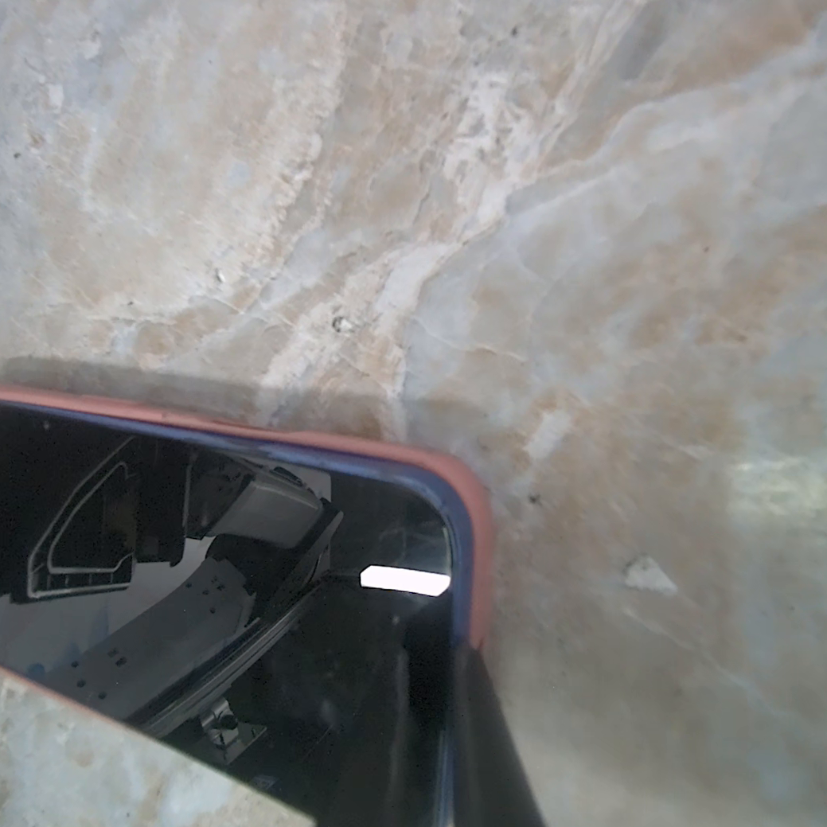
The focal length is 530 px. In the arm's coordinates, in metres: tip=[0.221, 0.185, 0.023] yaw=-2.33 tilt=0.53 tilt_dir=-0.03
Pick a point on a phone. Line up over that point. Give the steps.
Phone: at (231, 584)
Spot straight below the gripper: (428, 669)
Gap right in the image ≈ -0.049 m
Gap up in the image ≈ 0.004 m
Image right, in the arm's axes = (cos(yaw), sin(yaw)) = (cos(-2.33), sin(-2.33)) = (-0.688, -0.725)
Image up, in the arm's axes = (-sin(yaw), cos(yaw)) = (0.725, -0.688)
Move = gap right * image right + gap up * image up = -0.049 * (-0.688, -0.725) + 0.004 * (0.725, -0.688) = (0.037, 0.033) m
Goal = tip + move = (0.221, 0.185) + (0.037, 0.033) = (0.258, 0.218) m
Length of the move = sqrt(0.037^2 + 0.033^2) = 0.050 m
Already lined up (within 0.02 m)? 0.050 >= 0.02, so no
